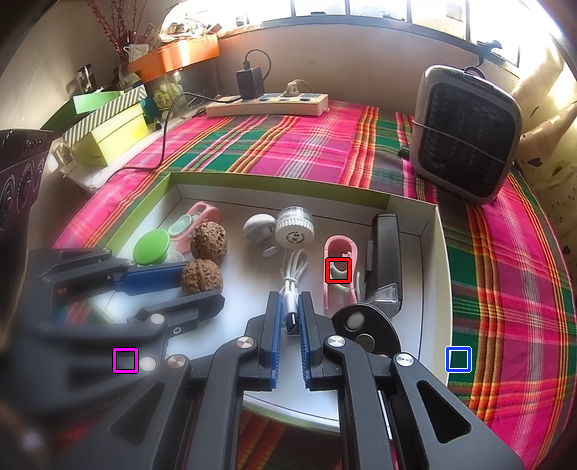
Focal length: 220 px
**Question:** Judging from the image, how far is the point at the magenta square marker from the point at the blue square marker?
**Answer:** 7.2 in

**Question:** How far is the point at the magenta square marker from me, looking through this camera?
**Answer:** 2.4 in

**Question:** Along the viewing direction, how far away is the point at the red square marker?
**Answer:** 5.4 in

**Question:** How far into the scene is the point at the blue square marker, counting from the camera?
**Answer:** 3.9 in

